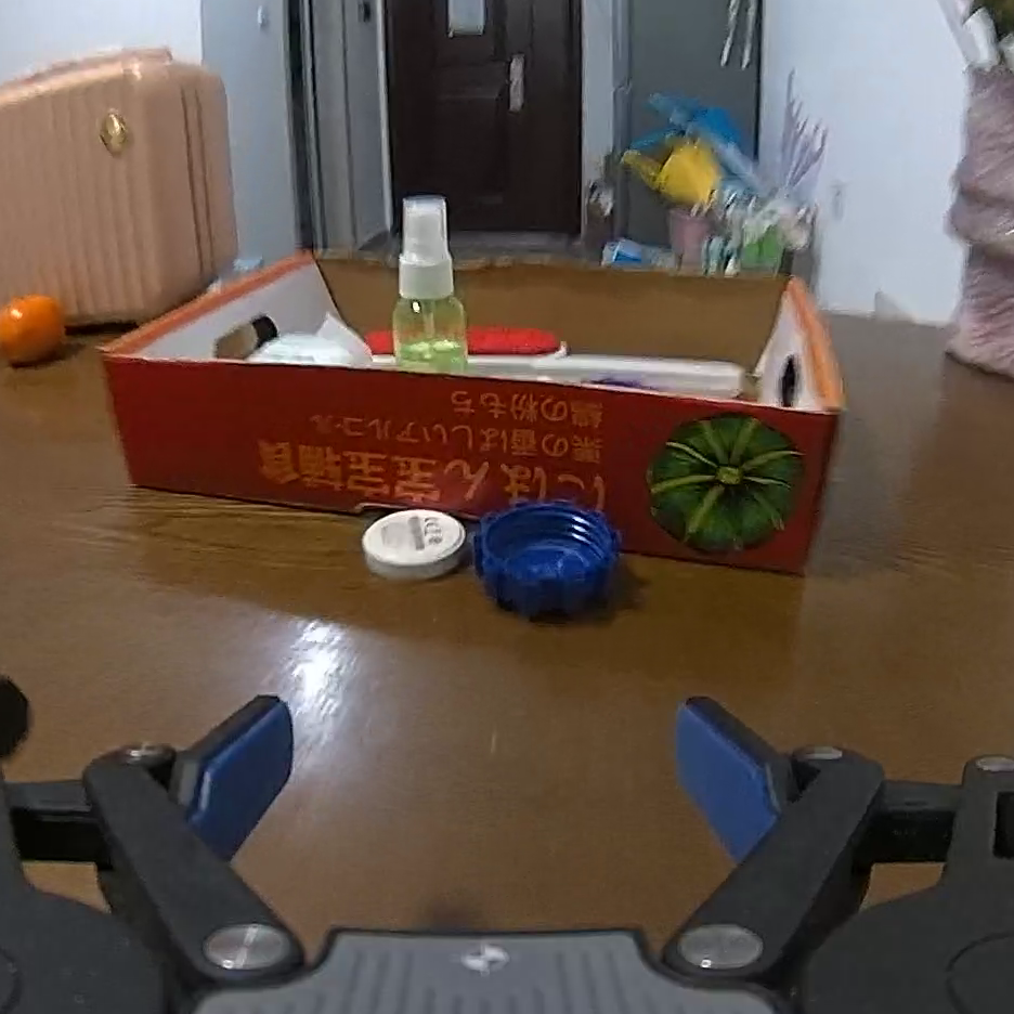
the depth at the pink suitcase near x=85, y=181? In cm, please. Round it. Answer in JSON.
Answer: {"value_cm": 58}
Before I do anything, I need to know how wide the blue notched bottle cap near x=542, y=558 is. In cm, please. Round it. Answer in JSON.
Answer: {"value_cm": 5}
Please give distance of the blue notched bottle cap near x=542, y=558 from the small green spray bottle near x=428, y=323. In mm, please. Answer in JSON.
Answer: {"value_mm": 114}
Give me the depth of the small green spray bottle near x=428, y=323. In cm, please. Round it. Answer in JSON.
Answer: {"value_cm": 34}
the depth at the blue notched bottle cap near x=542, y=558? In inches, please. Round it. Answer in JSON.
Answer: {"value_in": 12}
